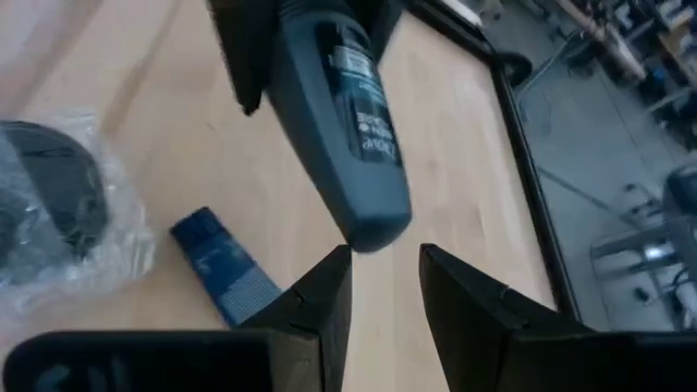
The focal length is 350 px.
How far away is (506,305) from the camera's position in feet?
0.218

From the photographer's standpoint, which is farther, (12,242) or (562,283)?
(562,283)

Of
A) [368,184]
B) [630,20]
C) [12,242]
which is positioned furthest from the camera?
[630,20]

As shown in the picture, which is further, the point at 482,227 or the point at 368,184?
the point at 482,227

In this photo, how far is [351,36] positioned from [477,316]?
9.7 centimetres

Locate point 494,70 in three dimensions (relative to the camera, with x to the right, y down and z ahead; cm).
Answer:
(26.9, -24.0, 65.5)

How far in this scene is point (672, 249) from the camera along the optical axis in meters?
2.454

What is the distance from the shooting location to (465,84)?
578 mm

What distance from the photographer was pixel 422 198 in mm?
383

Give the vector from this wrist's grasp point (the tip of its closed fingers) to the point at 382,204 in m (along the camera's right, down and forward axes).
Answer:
(-0.001, -0.017, 0.000)

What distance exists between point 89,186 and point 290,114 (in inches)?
6.25

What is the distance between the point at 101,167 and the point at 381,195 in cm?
20.5

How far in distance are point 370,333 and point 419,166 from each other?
0.206m

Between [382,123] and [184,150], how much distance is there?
0.197m

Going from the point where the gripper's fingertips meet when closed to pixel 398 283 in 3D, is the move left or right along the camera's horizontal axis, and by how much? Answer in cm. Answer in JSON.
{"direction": "right", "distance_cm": 3.1}

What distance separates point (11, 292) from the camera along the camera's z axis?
0.573 ft

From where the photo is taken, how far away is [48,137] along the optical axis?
0.199 metres

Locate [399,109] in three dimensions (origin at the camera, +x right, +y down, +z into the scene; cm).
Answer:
(6.0, -11.1, 43.9)

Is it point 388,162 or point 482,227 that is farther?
point 482,227

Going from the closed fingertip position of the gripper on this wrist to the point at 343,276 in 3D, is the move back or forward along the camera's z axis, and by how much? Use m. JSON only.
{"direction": "back", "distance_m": 0.027}

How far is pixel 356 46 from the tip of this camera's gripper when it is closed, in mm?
72

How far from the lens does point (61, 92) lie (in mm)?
232

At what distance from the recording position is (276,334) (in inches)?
1.42

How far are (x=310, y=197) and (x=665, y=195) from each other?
4.021m

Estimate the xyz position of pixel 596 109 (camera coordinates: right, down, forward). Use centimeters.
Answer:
(285.8, -103.8, 406.8)

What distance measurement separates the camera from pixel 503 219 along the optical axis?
1.493 feet

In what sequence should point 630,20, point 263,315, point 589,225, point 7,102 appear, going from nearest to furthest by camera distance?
point 263,315 → point 7,102 → point 589,225 → point 630,20
